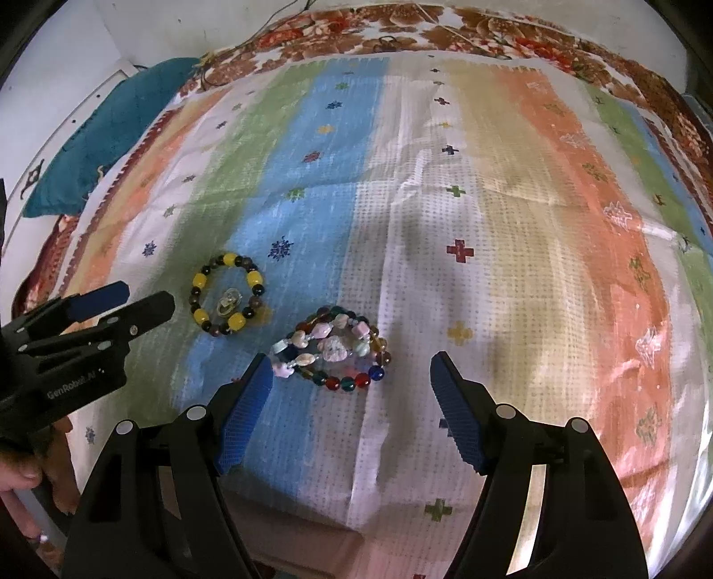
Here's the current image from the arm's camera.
> Is the distance from the camera to the striped cloth at (445,222) smaller than the distance from the camera to the spot at pixel (307,213)?
A) Yes
B) No
A
> what is distance between the spot at pixel (245,267) and the striped cloth at (445,222)
A) 25.3 cm
B) 16.5 cm
B
> Estimate how far from the lens the spot at pixel (213,244) is.
A) 11.4 cm
B) 49.7 cm
C) 23.8 cm
D) 5.5 cm
C
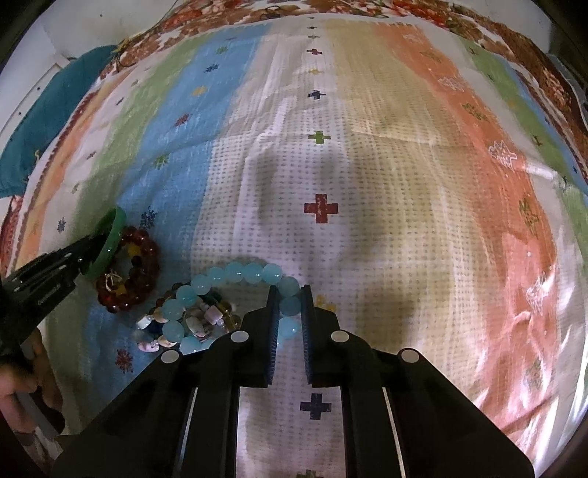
> Is the distance from the camera to the spot at pixel (243,177) smaller than the distance from the camera to the spot at pixel (142,146)?
A) Yes
B) No
A
> what is distance between the spot at pixel (245,107) and the spot at pixel (133,99)
A) 24.5 cm
B) 15.3 cm
A
> Estimate how far from the lens the spot at pixel (300,66) is.
A) 35.7 cm
B) 19.8 cm
B
